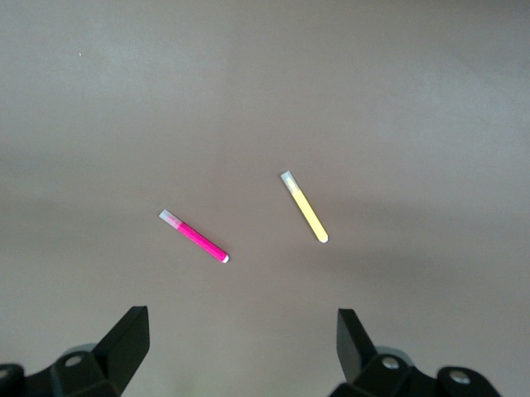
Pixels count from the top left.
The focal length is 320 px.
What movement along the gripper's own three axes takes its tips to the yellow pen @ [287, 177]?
Right: 0.05 m; up: 0.06 m; forward: 0.34 m.
